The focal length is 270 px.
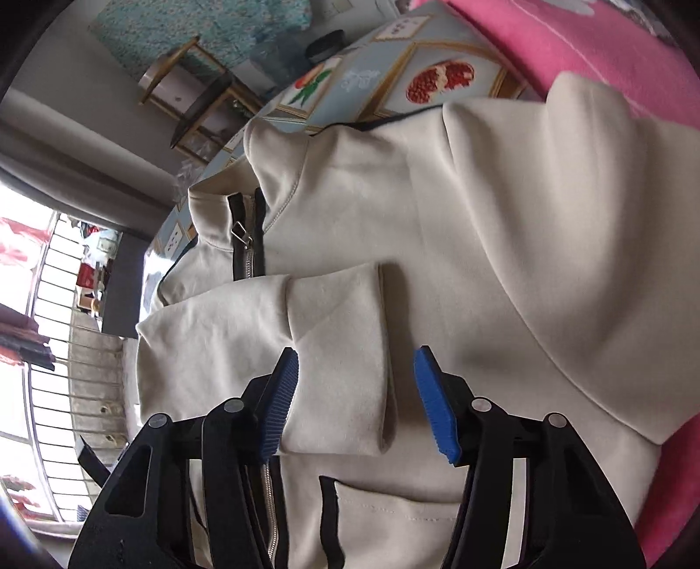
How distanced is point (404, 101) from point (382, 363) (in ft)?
0.629

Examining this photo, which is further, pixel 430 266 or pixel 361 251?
pixel 361 251

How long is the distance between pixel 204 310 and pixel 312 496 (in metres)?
0.185

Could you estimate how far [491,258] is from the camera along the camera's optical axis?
0.378ft

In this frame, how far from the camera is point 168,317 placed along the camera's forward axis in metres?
0.255

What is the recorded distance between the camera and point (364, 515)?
11.9 centimetres

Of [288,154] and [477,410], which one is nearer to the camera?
[477,410]

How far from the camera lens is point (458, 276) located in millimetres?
127

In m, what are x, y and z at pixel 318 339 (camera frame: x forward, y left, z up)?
(0.154, 0.023, -0.031)

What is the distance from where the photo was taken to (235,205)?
0.220m

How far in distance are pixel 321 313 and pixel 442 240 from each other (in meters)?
0.080

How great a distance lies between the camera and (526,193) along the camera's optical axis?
0.109m

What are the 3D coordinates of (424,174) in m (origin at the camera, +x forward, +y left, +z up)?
(0.148, -0.039, 0.067)

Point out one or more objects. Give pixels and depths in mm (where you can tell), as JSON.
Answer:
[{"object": "pink cloth", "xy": [604, 47]}, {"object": "jacket", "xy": [503, 227], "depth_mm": 109}]

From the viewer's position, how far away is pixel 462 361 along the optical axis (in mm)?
118

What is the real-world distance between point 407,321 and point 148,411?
13.08 inches

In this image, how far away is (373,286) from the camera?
14.7 centimetres
